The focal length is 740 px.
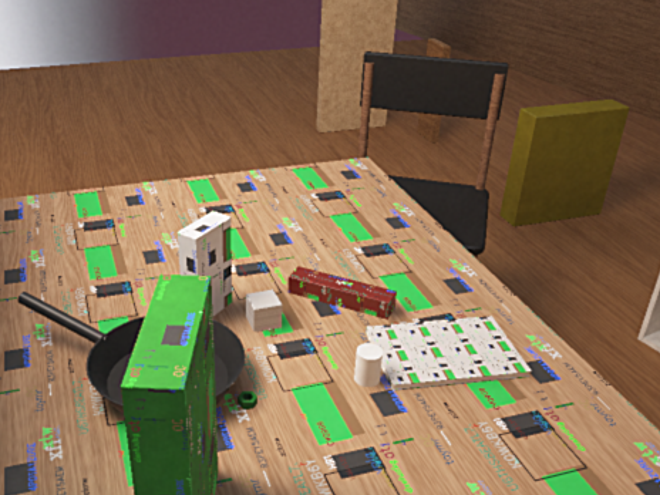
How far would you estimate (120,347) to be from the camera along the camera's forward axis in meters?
1.16

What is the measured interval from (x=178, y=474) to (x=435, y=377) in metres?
0.55

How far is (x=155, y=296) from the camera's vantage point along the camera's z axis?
2.551ft

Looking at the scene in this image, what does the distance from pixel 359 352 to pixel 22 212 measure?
886 mm

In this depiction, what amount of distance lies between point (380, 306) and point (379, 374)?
0.595ft

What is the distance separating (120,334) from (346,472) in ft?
1.42

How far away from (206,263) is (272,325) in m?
0.15

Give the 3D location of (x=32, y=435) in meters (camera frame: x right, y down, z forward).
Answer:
(-0.419, 0.265, 1.002)

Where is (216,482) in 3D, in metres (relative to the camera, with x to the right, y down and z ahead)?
(-0.148, 0.309, 0.951)

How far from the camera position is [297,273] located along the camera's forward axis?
135.2cm

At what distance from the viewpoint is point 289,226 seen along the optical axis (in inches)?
62.47

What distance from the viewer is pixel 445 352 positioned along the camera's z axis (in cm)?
121.0

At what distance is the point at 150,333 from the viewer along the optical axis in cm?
72.0

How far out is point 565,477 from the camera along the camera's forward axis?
1.00m

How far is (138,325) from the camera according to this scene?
3.888 feet

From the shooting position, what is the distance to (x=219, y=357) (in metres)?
1.17

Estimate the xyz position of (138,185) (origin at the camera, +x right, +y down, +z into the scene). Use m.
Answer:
(-0.453, -0.147, 1.732)
